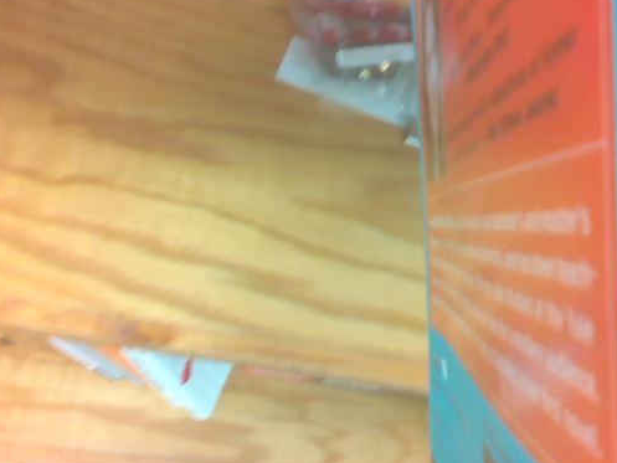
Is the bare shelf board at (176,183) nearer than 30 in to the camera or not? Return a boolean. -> True
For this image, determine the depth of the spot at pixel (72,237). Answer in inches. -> Its depth is about 20.1 in.
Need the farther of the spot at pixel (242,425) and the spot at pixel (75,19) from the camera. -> The spot at pixel (242,425) is the farther one.
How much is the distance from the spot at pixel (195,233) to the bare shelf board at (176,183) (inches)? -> Around 1.7 in, point to point.
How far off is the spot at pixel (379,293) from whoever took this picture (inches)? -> Around 21.1 in.
